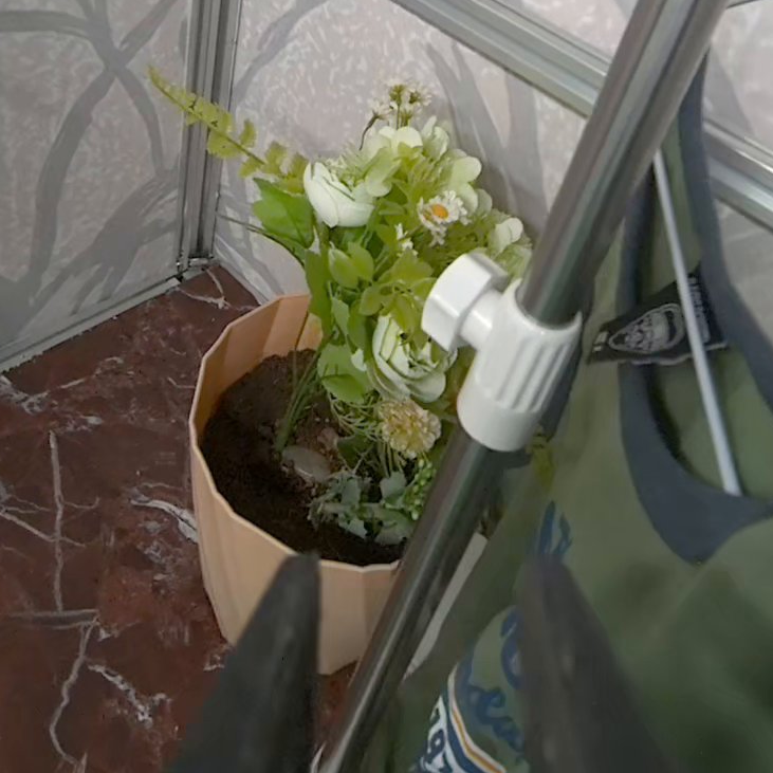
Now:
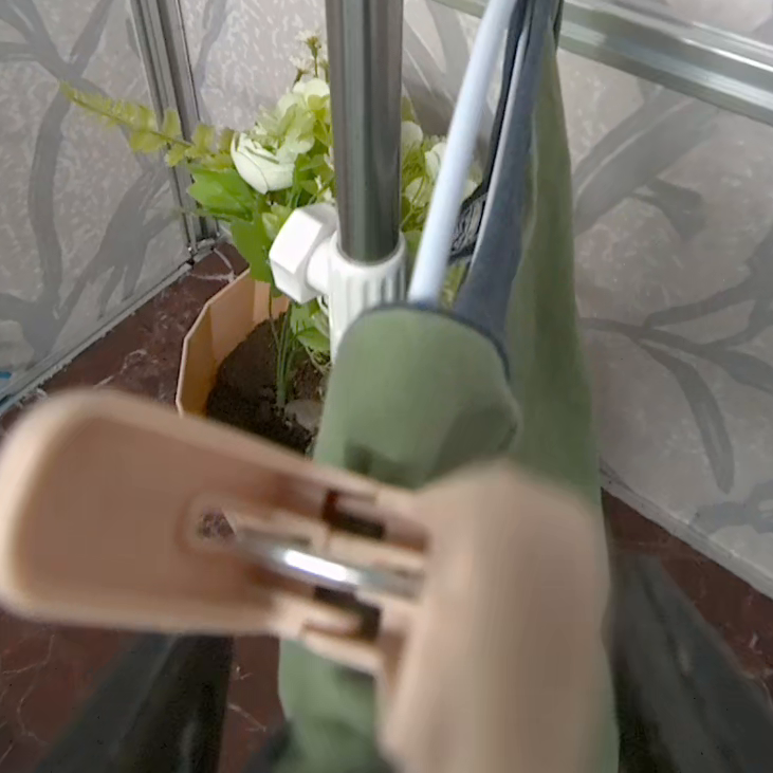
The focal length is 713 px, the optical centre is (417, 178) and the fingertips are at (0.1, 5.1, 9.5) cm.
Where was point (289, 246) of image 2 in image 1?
[453, 293]
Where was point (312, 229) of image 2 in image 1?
[479, 280]
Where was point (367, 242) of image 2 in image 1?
[550, 310]
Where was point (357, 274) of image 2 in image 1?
[538, 337]
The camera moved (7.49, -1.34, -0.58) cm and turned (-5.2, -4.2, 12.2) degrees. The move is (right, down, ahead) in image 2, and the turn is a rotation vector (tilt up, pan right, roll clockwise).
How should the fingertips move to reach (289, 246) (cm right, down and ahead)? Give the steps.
Same point in image 1: (453, 293)
Lens distortion: small
With the camera's turn undone = (453, 293) rotated by (5.2, 4.2, -12.2) degrees = (521, 213)
Parallax in x = 521 - 289 = 232 px
Pixels from centre = 521 - 417 = 104 px
Depth = (focal length · move right - pixels from centre · move ahead) / parallax = (713 · 7.49 - 104 · (-0.58)) / 232 = (5340.37 - (-60.32)) / 232 = 5400.69 / 232 = 23.3 cm
Right of the camera = (x - centre x) · depth / focal length = (289 - 417) · 23.3 / 713 = -4.2 cm
Down from the camera = (y - centre y) · depth / focal length = (246 - 178) · 23.3 / 713 = 2.2 cm
From the fingertips = (right, down, depth) - fingertips = (-4.2, 2.2, 23.3) - (0.1, 5.1, 9.5) = (-4.3, -2.9, 13.8) cm
Between the fingers? no
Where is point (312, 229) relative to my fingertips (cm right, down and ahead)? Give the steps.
Same point in image 1: (479, 280)
Lens distortion: small
With the camera's turn undone = (479, 280) rotated by (5.2, 4.2, -12.2) degrees = (544, 195)
Parallax in x = 544 - 312 = 232 px
Pixels from centre = 544 - 417 = 127 px
Depth = (focal length · move right - pixels from centre · move ahead) / parallax = (713 · 7.49 - 127 · (-0.58)) / 232 = (5340.37 - (-73.66)) / 232 = 5414.03 / 232 = 23.3 cm
Right of the camera = (x - centre x) · depth / focal length = (312 - 417) · 23.3 / 713 = -3.4 cm
Down from the camera = (y - centre y) · depth / focal length = (229 - 178) · 23.3 / 713 = 1.7 cm
From the fingertips = (right, down, depth) - fingertips = (-3.4, 1.7, 23.3) - (0.1, 5.1, 9.5) = (-3.5, -3.4, 13.8) cm
Between the fingers? no
